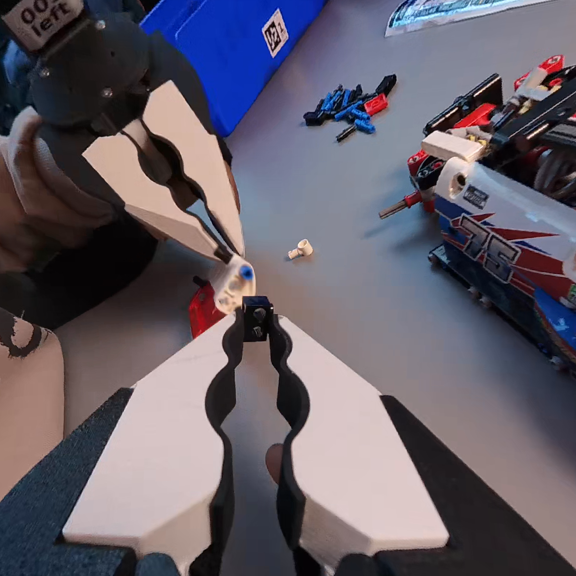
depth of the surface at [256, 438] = 192 millimetres
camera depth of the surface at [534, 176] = 169 millimetres
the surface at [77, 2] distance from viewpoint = 225 millimetres
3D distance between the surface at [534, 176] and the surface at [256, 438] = 167 millimetres
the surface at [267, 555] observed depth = 151 millimetres
